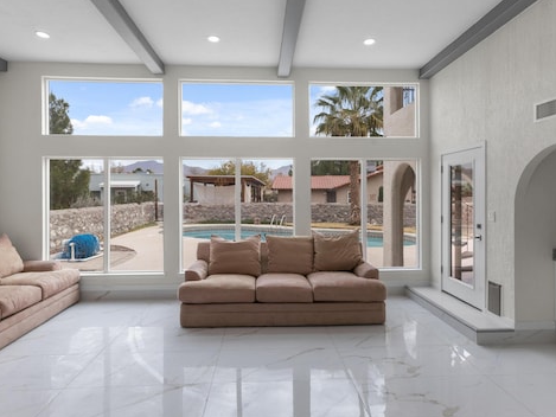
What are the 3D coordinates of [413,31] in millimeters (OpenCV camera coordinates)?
(1545, -2031, 4396)

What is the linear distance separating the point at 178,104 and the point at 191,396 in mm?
4086

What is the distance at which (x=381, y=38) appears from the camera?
4.59 meters

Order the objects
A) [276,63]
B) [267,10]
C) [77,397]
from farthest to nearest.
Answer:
[276,63], [267,10], [77,397]

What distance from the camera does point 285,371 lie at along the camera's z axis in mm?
3186

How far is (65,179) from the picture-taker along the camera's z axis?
18.6 feet

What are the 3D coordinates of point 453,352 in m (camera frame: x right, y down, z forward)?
(1.61, 1.32, 3.58)

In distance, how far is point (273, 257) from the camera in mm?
5104

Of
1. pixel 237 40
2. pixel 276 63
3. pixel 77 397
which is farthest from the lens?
pixel 276 63

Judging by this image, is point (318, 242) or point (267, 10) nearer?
point (267, 10)

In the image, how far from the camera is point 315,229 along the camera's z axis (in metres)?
5.85

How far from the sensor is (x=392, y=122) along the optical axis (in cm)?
595

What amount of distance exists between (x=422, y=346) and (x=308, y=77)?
3.93 m

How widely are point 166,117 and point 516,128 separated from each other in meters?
4.39

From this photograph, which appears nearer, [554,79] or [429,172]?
[554,79]

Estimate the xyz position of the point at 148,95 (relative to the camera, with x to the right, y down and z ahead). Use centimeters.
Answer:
(-191, -167, 567)

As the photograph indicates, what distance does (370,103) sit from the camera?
234 inches

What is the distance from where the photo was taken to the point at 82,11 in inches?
154

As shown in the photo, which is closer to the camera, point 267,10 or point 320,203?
point 267,10

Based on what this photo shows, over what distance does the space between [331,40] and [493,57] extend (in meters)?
1.79

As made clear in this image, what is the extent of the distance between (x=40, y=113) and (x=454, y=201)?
5843 millimetres

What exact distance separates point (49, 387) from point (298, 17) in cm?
385

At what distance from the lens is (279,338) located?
13.0ft
